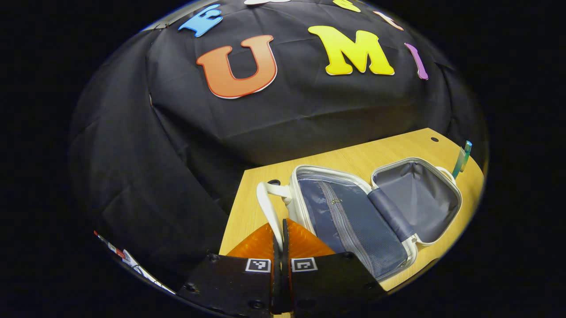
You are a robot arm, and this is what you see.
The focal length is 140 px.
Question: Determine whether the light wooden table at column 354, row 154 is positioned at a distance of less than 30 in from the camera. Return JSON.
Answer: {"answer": true}

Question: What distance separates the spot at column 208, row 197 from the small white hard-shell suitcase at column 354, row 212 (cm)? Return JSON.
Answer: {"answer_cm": 59.9}

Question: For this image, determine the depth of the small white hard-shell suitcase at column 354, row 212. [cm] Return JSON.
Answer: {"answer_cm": 22.1}

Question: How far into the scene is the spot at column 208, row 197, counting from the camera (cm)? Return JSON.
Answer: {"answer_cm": 57.2}

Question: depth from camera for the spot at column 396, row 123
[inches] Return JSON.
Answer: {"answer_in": 18.9}

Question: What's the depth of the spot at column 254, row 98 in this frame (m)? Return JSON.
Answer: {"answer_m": 0.462}

